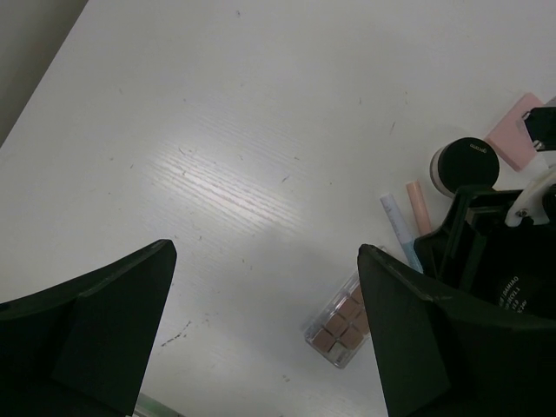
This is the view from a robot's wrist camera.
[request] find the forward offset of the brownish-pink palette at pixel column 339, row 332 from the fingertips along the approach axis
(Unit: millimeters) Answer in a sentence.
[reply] For the fingertips to be even with the brownish-pink palette at pixel column 339, row 332, the arm must advance 46 millimeters.
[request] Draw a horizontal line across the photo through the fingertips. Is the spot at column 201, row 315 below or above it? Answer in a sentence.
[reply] The spot at column 201, row 315 appears below the fingertips in the photo.
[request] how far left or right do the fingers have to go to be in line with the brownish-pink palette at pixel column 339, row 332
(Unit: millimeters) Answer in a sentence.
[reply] With respect to the gripper tips, the lateral displacement of the brownish-pink palette at pixel column 339, row 332 is 69 millimeters right.
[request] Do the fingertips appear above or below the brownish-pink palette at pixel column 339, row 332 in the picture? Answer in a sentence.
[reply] The fingertips appear above the brownish-pink palette at pixel column 339, row 332 in the picture.
